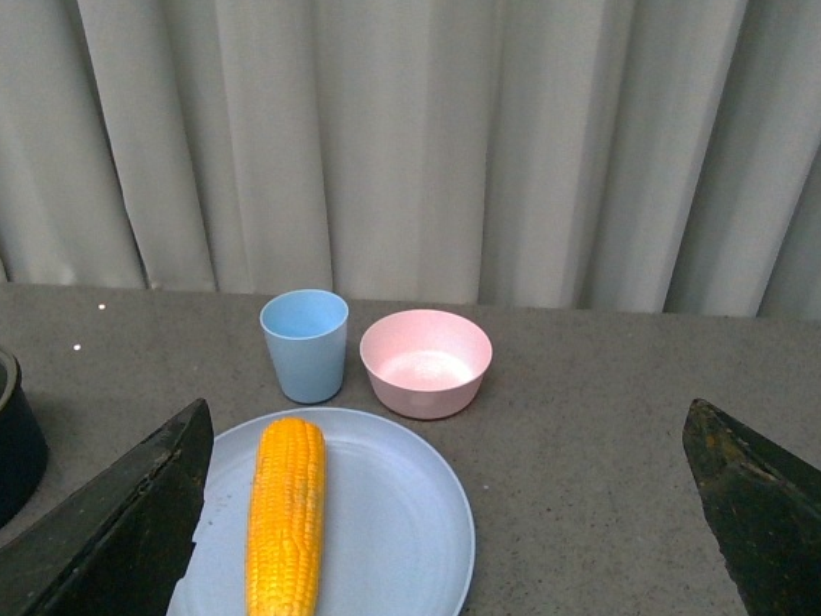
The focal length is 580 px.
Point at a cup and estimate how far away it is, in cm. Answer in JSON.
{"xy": [304, 321], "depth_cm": 54.6}
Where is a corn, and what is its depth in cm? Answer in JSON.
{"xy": [288, 495], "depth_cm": 38.1}
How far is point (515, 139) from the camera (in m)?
0.594
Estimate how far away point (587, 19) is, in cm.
50.9
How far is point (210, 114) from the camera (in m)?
0.595
